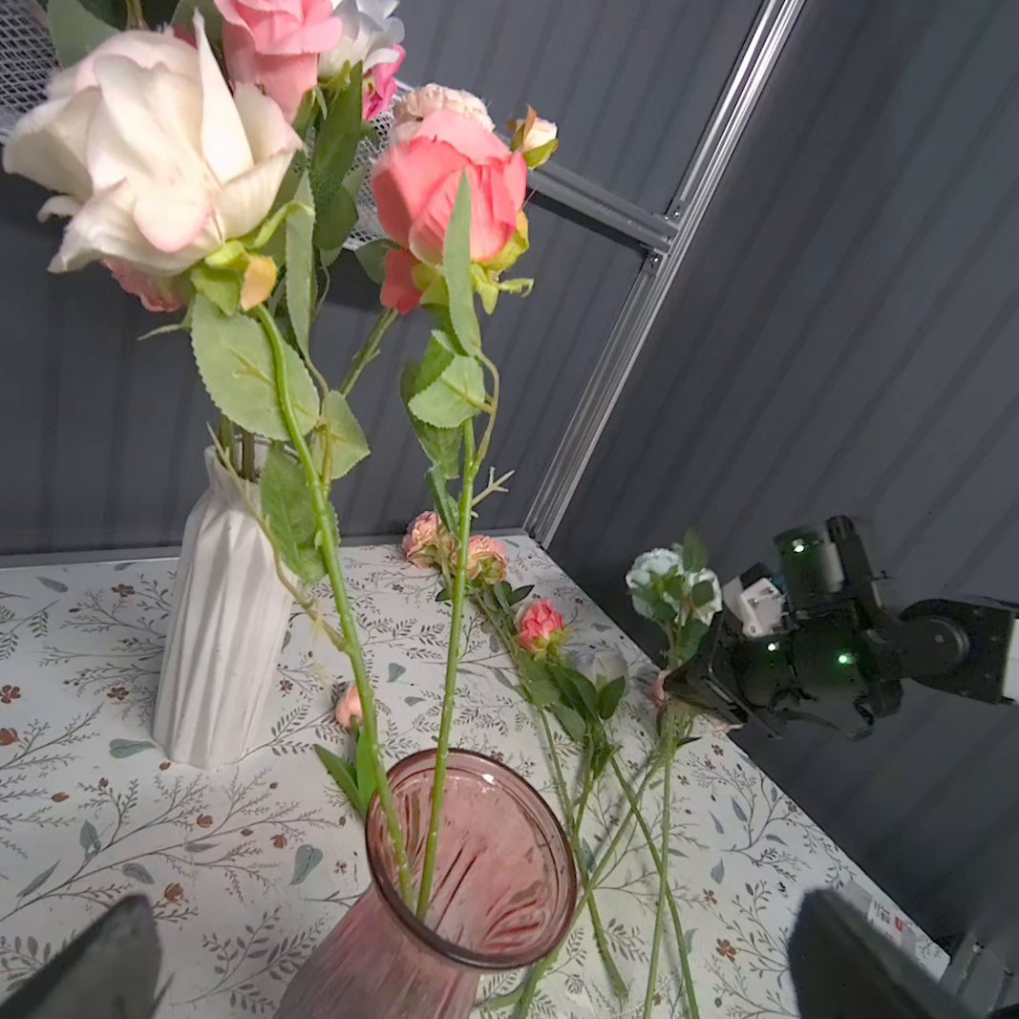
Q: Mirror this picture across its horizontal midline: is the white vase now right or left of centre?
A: Left
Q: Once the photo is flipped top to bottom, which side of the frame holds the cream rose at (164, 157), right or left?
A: Left
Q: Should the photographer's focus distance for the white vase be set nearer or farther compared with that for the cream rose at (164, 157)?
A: Farther
